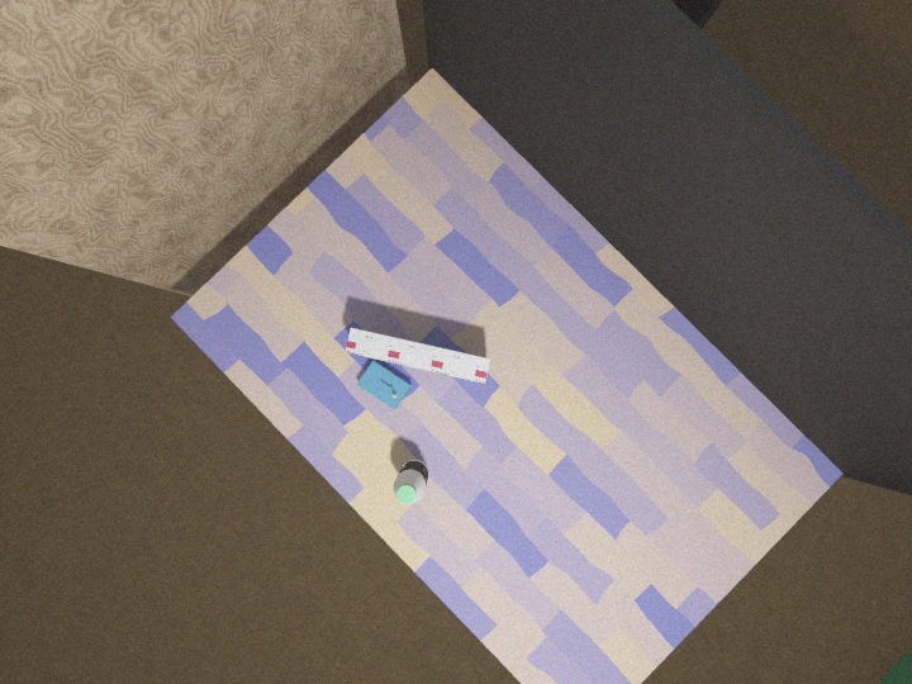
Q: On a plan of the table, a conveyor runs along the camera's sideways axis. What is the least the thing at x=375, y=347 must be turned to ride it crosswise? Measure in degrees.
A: 77
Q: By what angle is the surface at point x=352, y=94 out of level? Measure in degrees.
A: 90
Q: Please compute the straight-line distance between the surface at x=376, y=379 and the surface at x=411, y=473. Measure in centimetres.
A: 19.2
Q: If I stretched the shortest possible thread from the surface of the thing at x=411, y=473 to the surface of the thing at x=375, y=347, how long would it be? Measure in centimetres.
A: 17.4
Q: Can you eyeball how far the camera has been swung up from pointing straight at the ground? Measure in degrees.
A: 3
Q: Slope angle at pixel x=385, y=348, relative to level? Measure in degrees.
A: 0
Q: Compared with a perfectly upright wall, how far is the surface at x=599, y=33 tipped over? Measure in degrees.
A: 0
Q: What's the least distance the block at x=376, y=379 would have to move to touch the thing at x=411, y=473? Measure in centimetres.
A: 10.3
